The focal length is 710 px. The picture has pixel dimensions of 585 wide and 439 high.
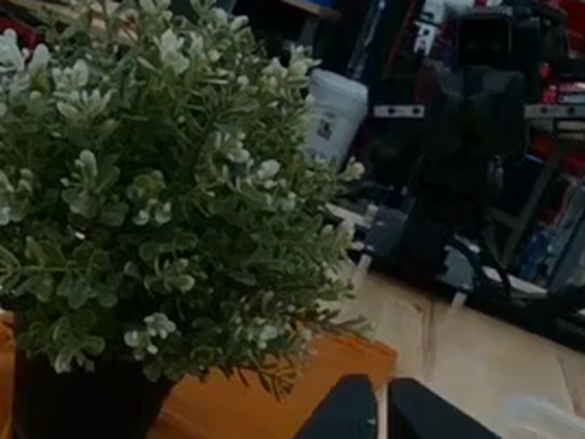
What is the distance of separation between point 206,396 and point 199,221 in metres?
0.190

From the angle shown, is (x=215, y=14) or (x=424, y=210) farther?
(x=424, y=210)

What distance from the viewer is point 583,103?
56.5 centimetres

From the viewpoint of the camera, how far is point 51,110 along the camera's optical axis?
280 millimetres

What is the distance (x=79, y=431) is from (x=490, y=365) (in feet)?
1.364

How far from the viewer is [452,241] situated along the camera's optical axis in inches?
30.58

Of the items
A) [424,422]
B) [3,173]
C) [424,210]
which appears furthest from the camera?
[424,210]

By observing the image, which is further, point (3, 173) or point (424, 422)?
point (3, 173)

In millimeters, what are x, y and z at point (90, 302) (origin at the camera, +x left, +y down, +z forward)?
(70, 29, 246)

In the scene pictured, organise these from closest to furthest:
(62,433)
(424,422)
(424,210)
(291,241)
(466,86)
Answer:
(424,422), (291,241), (62,433), (466,86), (424,210)

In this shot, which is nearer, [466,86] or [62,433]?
[62,433]

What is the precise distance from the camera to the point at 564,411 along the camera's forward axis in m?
0.581

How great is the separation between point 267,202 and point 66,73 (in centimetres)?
8.1

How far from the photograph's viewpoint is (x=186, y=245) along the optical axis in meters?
0.247

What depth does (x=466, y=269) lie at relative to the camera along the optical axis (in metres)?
0.793

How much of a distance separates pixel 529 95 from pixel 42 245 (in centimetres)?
47.0

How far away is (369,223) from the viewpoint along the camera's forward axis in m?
0.822

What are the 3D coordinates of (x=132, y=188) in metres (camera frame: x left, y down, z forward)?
(0.058, -0.010, 0.260)

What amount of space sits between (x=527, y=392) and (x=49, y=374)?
0.436m

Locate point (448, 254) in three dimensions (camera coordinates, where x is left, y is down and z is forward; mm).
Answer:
(-175, 40, 784)

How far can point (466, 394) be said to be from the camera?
1.833 feet

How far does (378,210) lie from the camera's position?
845 millimetres

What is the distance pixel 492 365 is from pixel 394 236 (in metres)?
0.215
